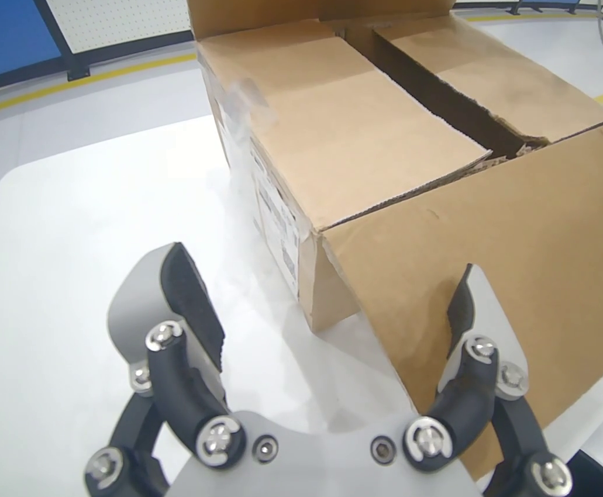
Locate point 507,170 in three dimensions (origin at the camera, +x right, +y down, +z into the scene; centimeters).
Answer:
(12.5, -4.8, 15.8)

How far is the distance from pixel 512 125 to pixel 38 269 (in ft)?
1.555

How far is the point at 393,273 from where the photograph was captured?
0.126m

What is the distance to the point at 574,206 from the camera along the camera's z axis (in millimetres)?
153

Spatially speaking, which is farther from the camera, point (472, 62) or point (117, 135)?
point (117, 135)

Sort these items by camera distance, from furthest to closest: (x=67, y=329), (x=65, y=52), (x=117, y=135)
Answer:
(x=65, y=52), (x=117, y=135), (x=67, y=329)

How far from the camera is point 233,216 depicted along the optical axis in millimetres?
347

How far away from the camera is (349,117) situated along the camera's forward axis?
0.586ft

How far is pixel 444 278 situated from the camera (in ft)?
0.408

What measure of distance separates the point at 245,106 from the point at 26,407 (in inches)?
12.09

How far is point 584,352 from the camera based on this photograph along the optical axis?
109 mm

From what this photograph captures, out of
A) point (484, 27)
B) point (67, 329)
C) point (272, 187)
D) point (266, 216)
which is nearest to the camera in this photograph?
point (272, 187)

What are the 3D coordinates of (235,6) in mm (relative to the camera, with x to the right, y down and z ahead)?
(-56, -204, 233)

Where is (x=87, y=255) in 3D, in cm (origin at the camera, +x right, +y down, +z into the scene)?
(-23.8, 0.8, 31.9)

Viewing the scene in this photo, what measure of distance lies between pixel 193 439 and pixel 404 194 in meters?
0.136

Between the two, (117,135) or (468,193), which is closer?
(468,193)

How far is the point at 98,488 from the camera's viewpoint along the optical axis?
0.064m

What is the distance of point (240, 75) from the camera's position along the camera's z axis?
213 millimetres

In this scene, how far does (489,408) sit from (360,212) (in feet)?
0.318

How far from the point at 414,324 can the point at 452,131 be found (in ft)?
0.419

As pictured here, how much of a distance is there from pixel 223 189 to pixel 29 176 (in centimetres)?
27.0

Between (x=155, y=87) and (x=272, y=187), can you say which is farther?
(x=155, y=87)

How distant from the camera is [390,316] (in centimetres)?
11.5
